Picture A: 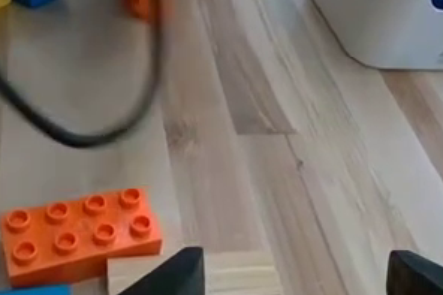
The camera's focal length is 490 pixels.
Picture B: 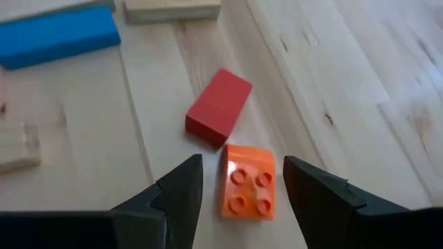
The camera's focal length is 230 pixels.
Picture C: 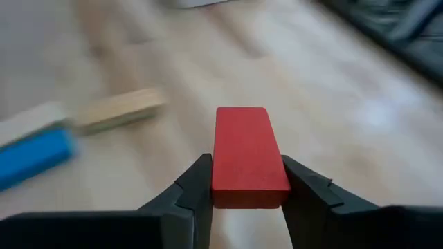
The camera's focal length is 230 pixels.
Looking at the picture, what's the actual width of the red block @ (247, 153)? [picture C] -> ~3 cm
